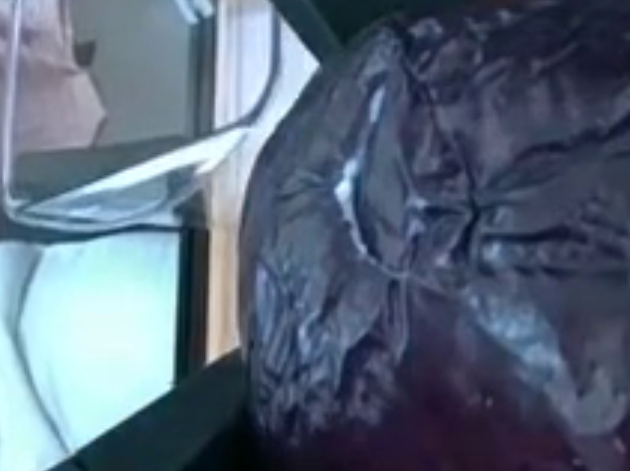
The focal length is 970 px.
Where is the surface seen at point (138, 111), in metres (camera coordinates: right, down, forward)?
(-0.085, -0.062, 0.508)

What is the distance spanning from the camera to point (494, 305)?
65 mm

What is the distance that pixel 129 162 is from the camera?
0.340 m

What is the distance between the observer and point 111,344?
0.675m

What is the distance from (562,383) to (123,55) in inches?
18.21

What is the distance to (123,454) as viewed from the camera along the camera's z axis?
0.260ft

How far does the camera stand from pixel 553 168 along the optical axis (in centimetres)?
6.6

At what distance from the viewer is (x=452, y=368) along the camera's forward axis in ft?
0.216

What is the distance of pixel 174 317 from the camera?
47.6cm

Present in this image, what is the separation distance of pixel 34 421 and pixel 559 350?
674mm

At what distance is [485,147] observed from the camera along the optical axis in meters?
0.069

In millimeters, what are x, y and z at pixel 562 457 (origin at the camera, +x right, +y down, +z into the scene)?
(16, 15, 62)

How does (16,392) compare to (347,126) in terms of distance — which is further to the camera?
(16,392)

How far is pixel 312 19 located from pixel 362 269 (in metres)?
0.054

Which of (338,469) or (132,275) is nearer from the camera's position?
(338,469)

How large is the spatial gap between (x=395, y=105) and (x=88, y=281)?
0.655 metres

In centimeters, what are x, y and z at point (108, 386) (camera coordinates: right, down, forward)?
(-13.0, 9.8, 66.9)

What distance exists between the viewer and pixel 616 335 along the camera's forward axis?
0.202 feet

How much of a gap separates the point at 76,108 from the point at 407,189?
0.403 metres
